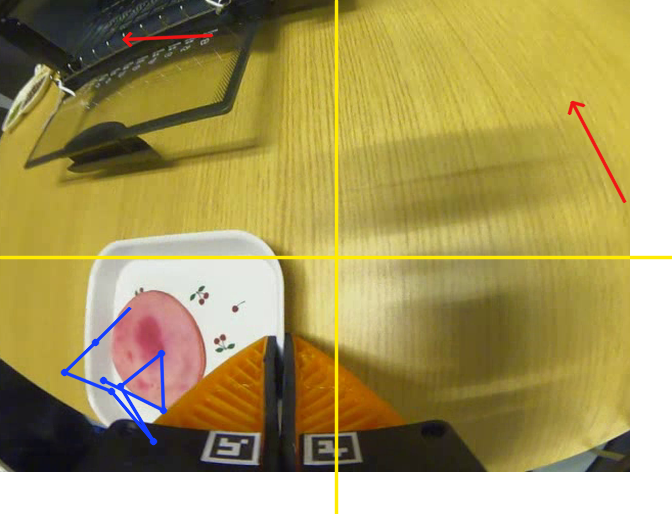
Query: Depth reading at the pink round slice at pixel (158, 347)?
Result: 6.5 inches
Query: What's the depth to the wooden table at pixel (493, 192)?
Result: 5.6 inches
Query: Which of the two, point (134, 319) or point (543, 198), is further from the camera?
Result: point (134, 319)
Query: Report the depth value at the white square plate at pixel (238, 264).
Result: 6.7 inches
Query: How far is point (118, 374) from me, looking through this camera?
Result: 6.7 inches
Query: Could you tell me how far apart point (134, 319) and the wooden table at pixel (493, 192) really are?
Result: 8.5 inches
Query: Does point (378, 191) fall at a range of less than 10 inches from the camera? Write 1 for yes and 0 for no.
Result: 1
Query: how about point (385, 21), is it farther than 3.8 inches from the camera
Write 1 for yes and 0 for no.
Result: 1
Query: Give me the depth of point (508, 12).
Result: 6.0 inches
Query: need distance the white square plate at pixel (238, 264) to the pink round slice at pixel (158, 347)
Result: 3.0 inches
